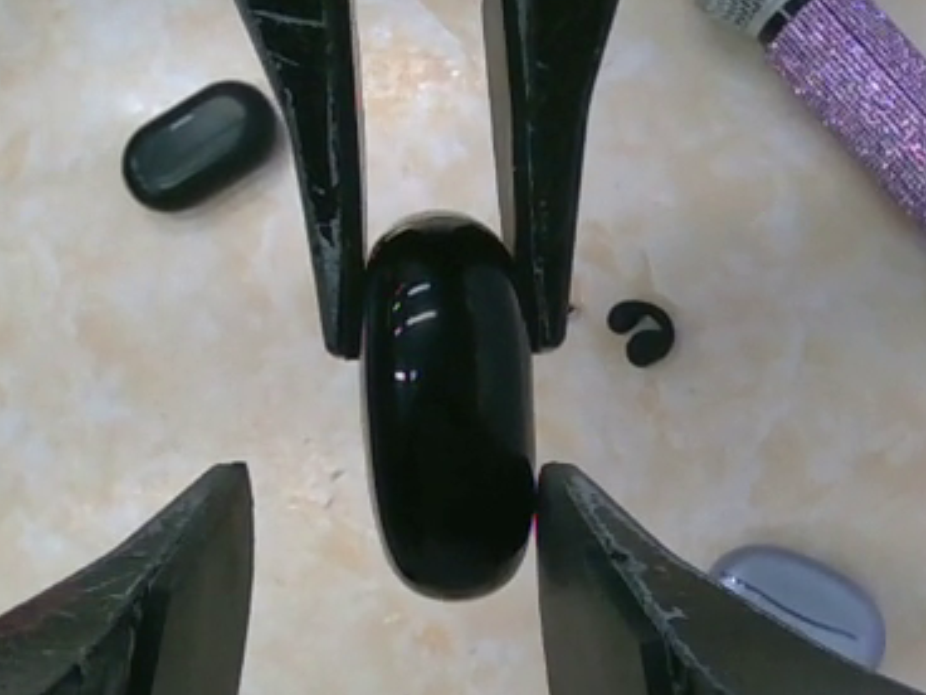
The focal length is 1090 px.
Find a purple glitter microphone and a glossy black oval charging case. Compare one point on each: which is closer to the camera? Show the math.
Purple glitter microphone: at (864, 79), depth ≈ 38.3 cm
Glossy black oval charging case: at (449, 356), depth ≈ 13.6 cm
Compare the depths: 13.6 < 38.3
Answer: glossy black oval charging case
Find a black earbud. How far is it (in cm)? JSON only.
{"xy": [640, 318], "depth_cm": 41.7}
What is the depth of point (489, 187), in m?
0.44
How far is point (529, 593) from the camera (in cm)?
40.9
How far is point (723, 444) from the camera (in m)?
0.41
